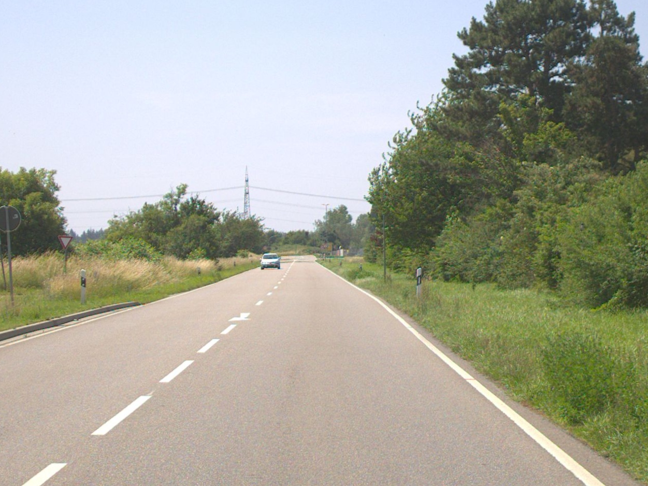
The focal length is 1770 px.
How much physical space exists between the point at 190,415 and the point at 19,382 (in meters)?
5.46

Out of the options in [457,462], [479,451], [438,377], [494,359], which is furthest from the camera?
[494,359]

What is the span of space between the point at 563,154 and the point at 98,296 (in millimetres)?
27241

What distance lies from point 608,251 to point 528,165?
37.9 meters

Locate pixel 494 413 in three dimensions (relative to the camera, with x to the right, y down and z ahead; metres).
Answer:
(1.57, 1.57, 16.37)

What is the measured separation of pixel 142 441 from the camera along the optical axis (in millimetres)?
14249

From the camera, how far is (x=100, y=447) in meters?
13.8

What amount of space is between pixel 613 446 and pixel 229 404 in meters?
5.12

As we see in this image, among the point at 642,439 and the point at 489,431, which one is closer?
the point at 642,439

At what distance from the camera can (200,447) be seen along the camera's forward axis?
13779 millimetres

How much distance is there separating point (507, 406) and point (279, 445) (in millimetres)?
3997

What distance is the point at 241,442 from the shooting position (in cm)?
1411

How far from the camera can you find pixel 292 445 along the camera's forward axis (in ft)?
45.3

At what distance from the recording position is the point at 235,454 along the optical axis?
522 inches

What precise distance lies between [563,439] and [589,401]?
4.91 feet

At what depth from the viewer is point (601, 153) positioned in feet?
244

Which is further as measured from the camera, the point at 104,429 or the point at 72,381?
the point at 72,381

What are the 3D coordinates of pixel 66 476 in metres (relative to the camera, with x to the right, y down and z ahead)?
(-1.74, 1.56, 11.98)

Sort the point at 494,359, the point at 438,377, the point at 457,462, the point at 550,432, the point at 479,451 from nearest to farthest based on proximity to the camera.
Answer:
the point at 457,462
the point at 479,451
the point at 550,432
the point at 438,377
the point at 494,359

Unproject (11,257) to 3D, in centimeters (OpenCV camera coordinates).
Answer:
(-1329, 63, 7550)

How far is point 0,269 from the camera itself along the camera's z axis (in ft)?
245

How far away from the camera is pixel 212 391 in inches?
756

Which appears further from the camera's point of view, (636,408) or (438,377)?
(438,377)
